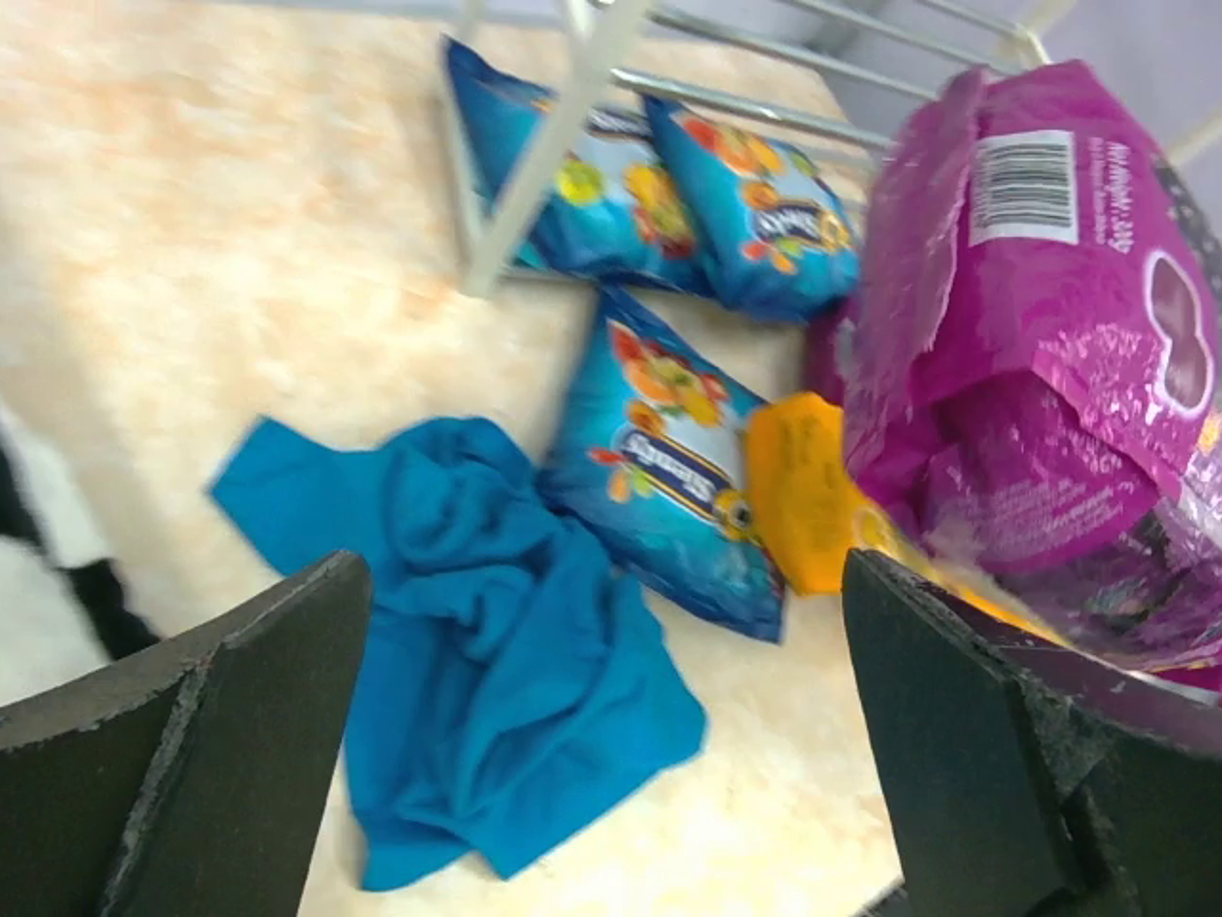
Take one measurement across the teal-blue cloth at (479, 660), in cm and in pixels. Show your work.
Physical span ≈ 22.9 cm
Opposite edges: (393, 438), (552, 848)
Span in the image = √((552 - 393)² + (848 - 438)²) = 440 px
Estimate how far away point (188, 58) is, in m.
0.528
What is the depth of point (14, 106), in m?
0.462
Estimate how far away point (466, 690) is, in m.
0.394
